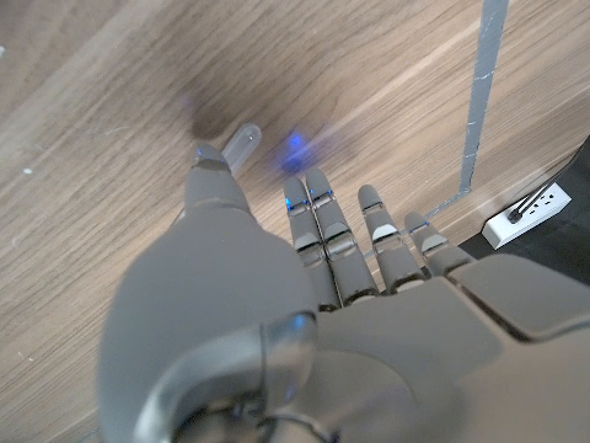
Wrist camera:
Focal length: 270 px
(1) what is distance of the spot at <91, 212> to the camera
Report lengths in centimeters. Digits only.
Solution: 17.2
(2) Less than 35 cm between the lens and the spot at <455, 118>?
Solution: yep
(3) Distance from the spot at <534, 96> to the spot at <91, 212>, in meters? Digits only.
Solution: 0.362
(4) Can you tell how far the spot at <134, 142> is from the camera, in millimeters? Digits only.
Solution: 147
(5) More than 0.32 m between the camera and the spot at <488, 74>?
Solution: nope
